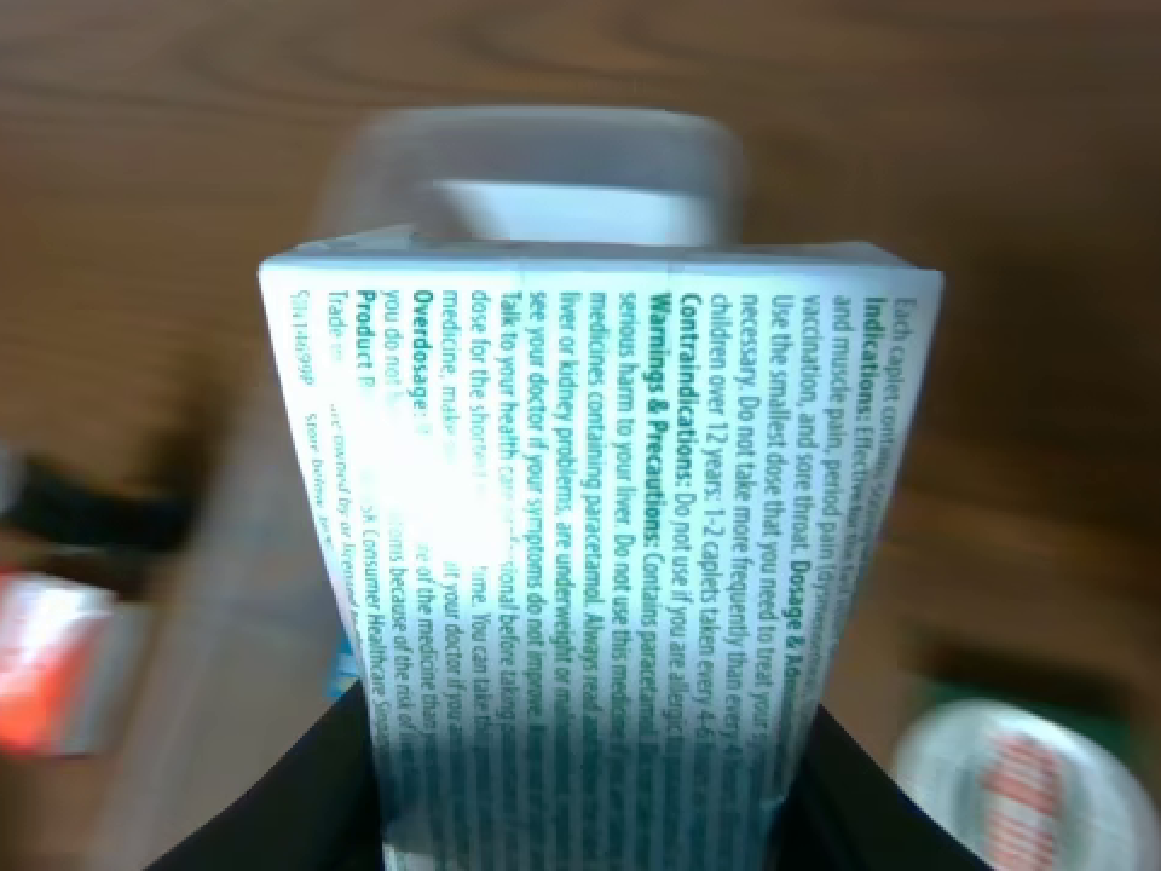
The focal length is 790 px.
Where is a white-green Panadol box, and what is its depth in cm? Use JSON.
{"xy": [601, 422], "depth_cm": 6.5}
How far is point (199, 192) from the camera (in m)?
0.45
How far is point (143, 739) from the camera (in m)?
0.35
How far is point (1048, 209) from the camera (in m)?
0.30
